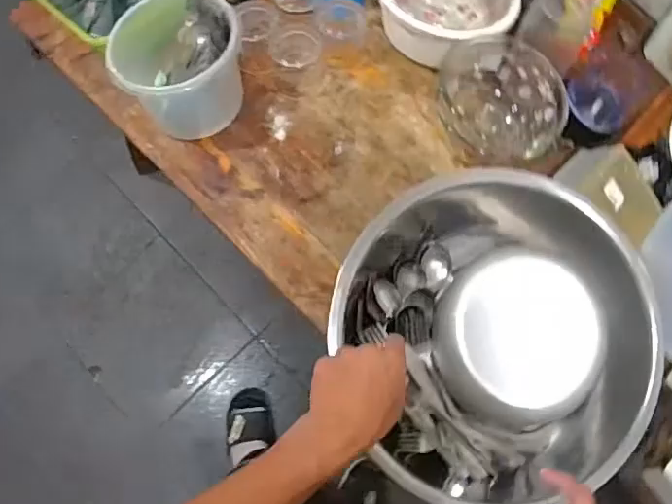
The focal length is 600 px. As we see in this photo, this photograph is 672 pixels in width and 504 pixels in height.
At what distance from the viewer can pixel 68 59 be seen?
89.6 centimetres

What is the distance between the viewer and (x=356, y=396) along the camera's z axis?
53.0 centimetres

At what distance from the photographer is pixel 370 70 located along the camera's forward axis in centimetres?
87.5

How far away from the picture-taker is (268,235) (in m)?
0.806

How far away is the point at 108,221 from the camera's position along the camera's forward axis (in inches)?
63.50

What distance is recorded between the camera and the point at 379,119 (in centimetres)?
86.1

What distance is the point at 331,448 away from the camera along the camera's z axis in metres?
0.493

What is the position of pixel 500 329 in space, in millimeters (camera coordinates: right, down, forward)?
(178, 80, 626)

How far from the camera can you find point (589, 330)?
24.88 inches

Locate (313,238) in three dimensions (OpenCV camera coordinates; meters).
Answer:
(-0.030, -0.019, 0.809)

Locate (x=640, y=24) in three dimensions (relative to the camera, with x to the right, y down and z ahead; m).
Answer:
(0.513, -0.402, 0.867)

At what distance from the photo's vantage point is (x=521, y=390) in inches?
24.42
